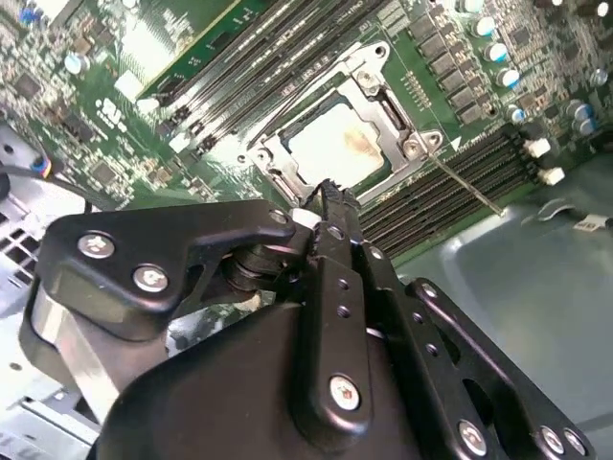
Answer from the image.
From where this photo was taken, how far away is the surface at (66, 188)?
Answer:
22.6 centimetres.
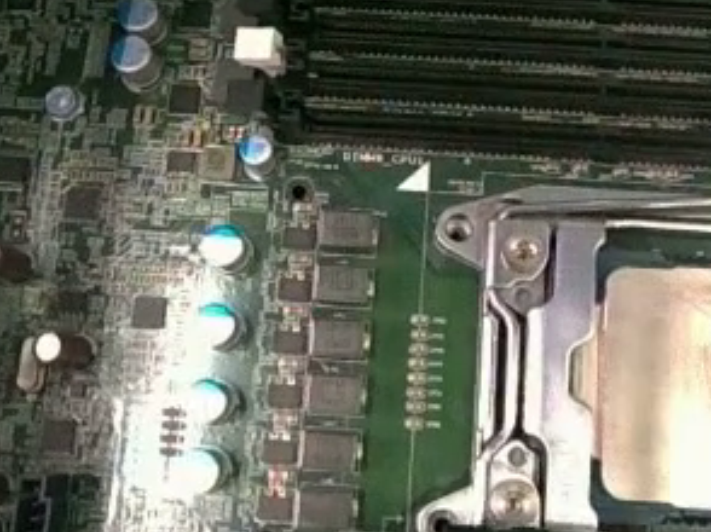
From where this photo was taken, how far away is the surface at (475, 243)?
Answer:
18.6 centimetres.
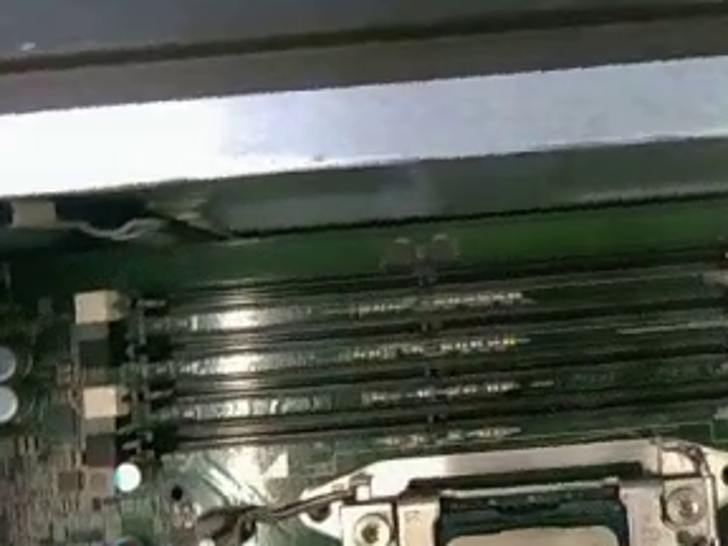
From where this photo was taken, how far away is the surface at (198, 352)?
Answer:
23.1 centimetres.
